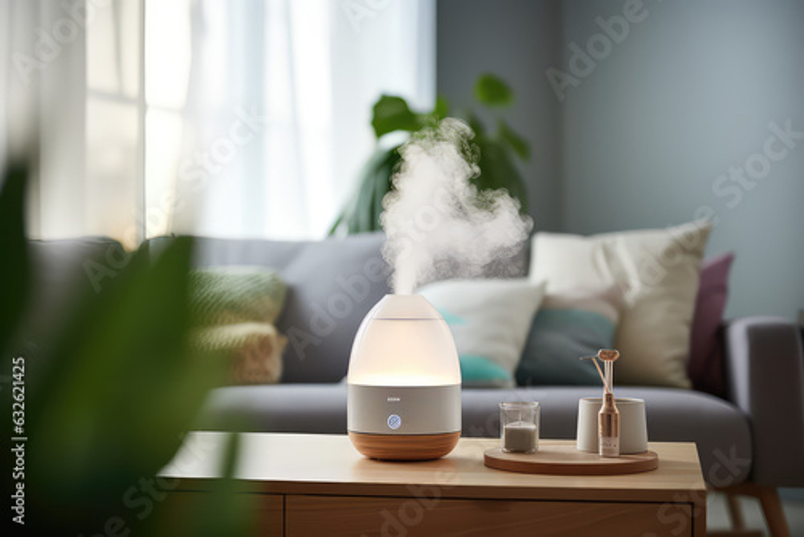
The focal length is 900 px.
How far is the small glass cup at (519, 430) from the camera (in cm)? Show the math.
Edges: (519, 401), (519, 453)
Actual size ≈ 7.9 cm
Size in the image = 453 - 401 = 52 px
Distance from the camera = focal length × actual size / size in the image = 900 × 7.9 / 52 = 136.7 cm
